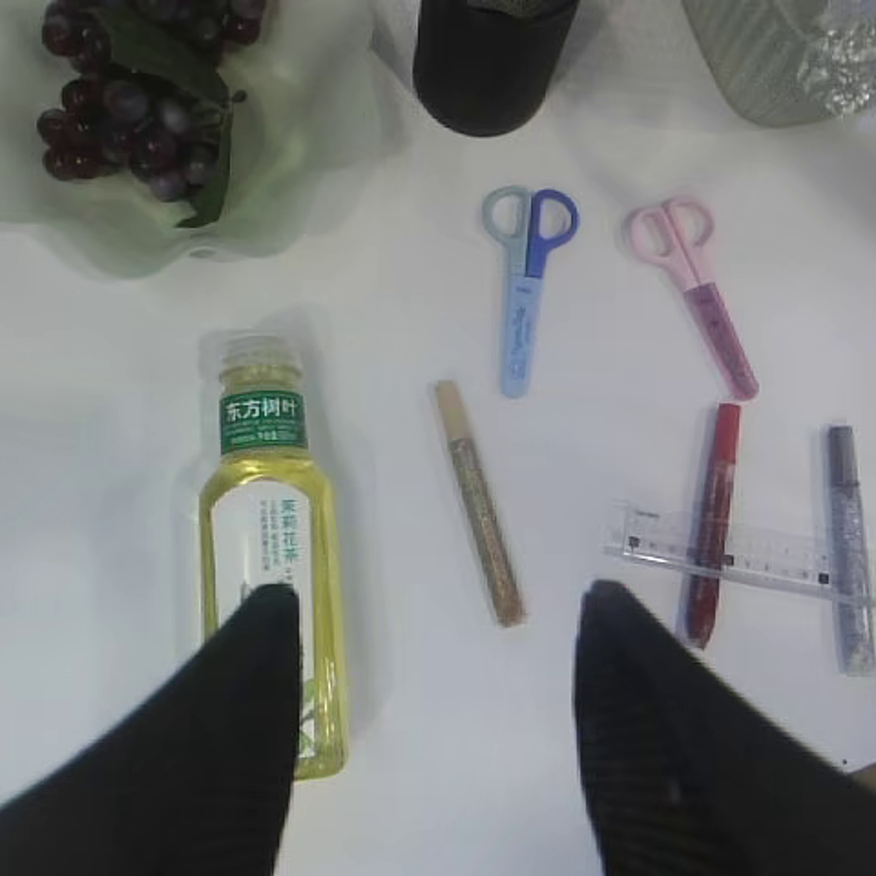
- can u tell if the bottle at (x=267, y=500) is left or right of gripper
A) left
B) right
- A)
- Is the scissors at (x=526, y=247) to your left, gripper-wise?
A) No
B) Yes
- A)
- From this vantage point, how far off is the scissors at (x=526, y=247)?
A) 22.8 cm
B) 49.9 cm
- B)
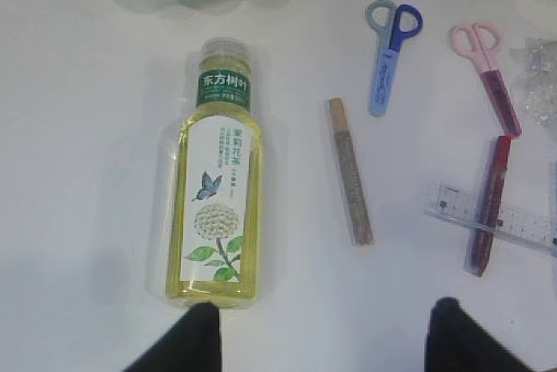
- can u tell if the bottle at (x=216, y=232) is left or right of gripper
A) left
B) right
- A)
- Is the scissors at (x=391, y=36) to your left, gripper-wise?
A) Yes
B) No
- B)
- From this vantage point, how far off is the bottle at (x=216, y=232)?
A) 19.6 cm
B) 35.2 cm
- B)
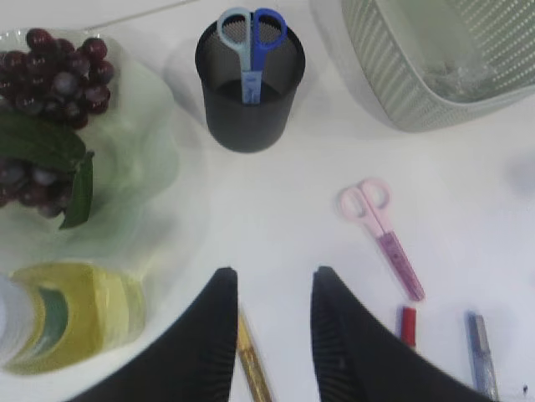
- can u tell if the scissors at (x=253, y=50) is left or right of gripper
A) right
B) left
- B)
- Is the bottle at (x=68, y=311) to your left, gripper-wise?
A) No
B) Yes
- B)
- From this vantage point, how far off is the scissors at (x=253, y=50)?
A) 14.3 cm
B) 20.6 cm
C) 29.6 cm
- C)
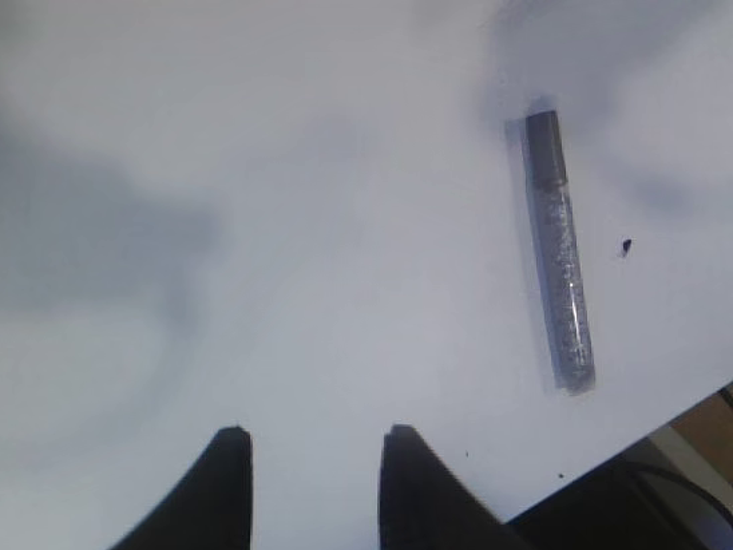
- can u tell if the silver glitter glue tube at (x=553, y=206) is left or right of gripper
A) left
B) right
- B)
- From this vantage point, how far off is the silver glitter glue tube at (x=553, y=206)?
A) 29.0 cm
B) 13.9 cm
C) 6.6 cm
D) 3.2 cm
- A)
